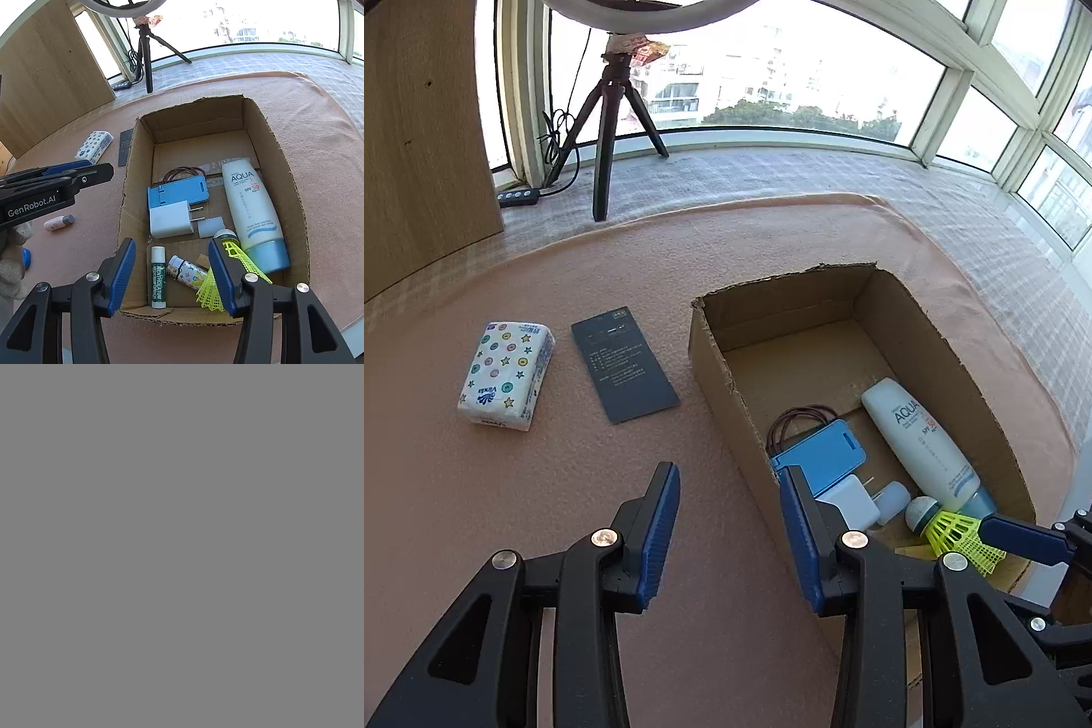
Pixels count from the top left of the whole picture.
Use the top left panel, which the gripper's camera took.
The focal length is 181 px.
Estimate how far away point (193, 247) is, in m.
0.20
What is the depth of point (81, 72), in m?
0.38
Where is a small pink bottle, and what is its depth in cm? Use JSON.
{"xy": [58, 223], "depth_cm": 27.6}
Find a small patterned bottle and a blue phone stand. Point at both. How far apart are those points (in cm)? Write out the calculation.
Small patterned bottle: at (185, 271), depth ≈ 18.0 cm
Blue phone stand: at (177, 193), depth ≈ 23.3 cm
Gap across the image ≈ 8.3 cm
Depth gap = 23.3 - 18.0 = 5.3 cm
Total distance = sqrt(gap across the image^2 + depth gap^2) = sqrt(8.3^2 + 5.3^2) = 9.8 cm
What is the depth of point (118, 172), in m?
0.30
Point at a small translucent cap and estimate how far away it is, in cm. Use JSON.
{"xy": [210, 227], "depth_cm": 19.7}
